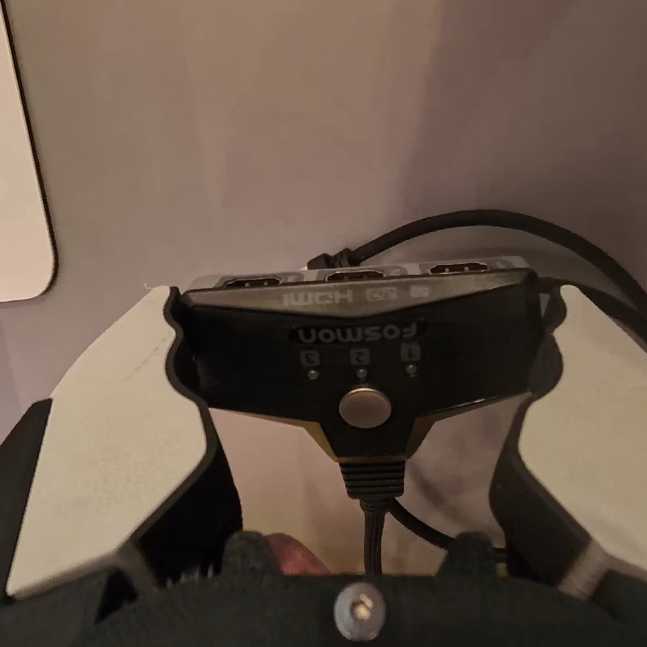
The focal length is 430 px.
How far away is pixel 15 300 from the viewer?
0.326 m

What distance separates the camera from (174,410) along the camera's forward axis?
8.3cm

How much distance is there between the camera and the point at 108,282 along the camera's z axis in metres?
0.291

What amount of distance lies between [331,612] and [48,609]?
0.116 ft

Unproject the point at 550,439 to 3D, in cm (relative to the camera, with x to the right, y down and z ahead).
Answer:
(4.0, 2.0, 7.1)

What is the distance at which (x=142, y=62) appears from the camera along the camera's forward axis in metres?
0.252

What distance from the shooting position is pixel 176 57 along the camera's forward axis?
9.58 inches

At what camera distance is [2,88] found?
290mm

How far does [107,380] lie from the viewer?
92 millimetres

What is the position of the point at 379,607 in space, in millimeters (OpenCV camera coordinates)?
(7, 33, 50)

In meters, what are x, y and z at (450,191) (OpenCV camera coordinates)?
(0.063, -0.064, 0.201)

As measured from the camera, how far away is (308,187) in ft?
0.748

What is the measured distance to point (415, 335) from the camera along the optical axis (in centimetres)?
10.8
